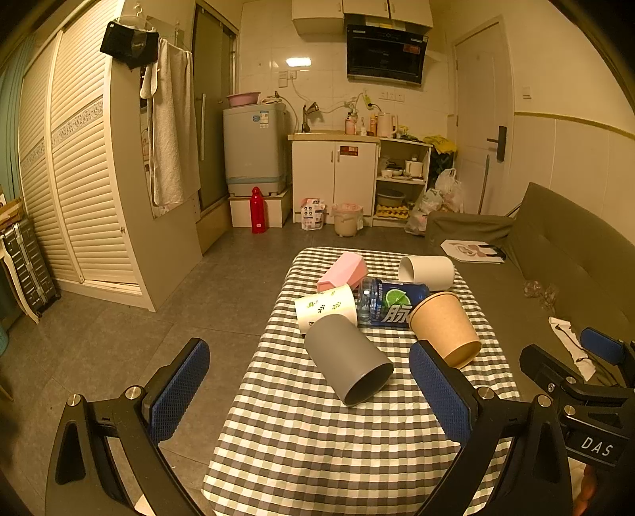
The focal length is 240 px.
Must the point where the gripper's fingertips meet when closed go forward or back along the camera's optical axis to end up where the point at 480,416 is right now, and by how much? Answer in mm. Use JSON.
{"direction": "back", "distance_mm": 77}

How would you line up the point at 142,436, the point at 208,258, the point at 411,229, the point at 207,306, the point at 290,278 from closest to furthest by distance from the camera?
the point at 142,436, the point at 290,278, the point at 207,306, the point at 208,258, the point at 411,229

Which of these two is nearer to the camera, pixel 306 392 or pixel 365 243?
pixel 306 392

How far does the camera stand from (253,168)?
186.1 centimetres

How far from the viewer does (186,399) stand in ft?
0.259

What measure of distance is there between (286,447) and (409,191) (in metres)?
2.342

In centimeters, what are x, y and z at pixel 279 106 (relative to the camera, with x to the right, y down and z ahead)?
(-24.5, -138.3, 169.8)

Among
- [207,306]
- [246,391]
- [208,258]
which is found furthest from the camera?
[208,258]

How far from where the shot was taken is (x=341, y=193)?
2008mm

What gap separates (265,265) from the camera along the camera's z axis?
5.092 feet

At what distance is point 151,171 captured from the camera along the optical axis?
98.0cm

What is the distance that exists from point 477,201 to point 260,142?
1800mm

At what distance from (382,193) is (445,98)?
51.41 inches

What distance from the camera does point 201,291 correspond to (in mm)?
1303

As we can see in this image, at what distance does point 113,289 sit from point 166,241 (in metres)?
0.455

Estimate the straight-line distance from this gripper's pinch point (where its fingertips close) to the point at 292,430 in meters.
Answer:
0.171

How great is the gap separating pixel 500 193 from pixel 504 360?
1.542 metres

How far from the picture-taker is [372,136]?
68.34 inches

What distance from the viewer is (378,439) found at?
214 mm

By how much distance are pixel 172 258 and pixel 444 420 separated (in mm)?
1485

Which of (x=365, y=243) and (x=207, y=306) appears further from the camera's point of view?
(x=365, y=243)

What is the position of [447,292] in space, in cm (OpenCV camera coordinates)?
(19.6, 2.9, 30.5)

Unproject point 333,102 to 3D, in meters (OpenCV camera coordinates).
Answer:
(0.237, -1.624, 1.925)

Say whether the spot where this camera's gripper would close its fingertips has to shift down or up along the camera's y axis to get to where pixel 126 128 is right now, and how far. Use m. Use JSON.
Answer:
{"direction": "up", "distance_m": 0.684}

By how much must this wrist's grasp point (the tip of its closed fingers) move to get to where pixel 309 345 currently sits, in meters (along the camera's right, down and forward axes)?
(0.002, 0.055, 0.159)

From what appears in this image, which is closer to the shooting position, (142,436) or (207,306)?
(142,436)

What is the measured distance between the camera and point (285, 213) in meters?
2.146
